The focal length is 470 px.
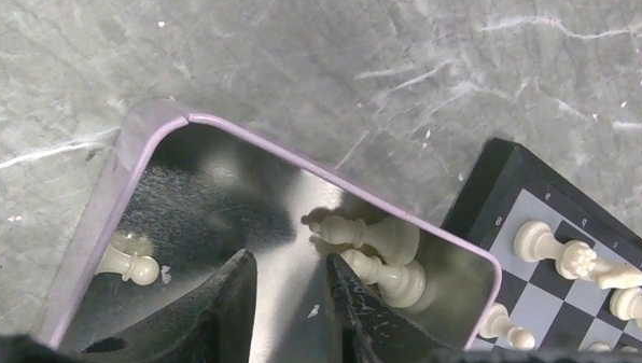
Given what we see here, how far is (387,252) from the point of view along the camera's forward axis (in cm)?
16.5

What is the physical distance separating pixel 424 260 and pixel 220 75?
9.6 centimetres

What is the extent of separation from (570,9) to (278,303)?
6.77 inches

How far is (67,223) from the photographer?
0.13 meters

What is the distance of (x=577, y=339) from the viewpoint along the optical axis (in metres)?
0.23

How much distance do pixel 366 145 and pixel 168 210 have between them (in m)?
0.07

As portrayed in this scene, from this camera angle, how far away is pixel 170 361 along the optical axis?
6.4 centimetres

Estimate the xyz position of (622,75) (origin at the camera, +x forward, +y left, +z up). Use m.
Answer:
(0.228, -0.144, 0.050)

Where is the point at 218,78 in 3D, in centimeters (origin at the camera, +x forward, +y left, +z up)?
(14.2, 3.1, 3.1)

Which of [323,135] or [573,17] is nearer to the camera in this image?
[323,135]

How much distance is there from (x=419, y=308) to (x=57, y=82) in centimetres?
13.8

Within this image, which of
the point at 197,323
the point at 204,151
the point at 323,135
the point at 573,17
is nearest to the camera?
the point at 197,323

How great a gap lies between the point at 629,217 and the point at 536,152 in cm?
9.3

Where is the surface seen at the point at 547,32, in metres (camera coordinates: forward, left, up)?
(0.199, -0.095, 0.062)

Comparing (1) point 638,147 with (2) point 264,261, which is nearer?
(2) point 264,261

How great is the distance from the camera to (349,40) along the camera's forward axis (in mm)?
159

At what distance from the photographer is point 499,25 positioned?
7.35 inches

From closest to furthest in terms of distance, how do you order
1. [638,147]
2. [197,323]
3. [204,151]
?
[197,323] → [204,151] → [638,147]

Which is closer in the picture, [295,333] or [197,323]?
[197,323]

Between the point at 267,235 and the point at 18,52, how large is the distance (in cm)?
8.8

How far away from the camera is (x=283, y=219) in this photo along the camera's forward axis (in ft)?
0.52

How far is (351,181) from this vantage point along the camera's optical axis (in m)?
0.17

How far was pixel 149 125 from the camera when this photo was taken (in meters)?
0.10
